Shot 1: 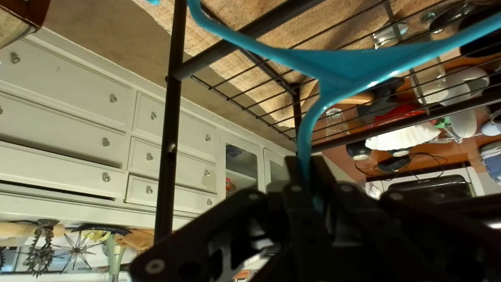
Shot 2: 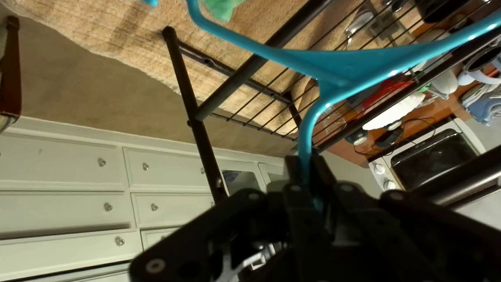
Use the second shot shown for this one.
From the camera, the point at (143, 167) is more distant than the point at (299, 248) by 168.3 cm.
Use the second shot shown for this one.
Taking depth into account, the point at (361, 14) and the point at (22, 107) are 152.2 cm apart.
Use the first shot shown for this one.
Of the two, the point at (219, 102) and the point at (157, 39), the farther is the point at (219, 102).
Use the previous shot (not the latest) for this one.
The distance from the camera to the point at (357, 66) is 15.3 cm.
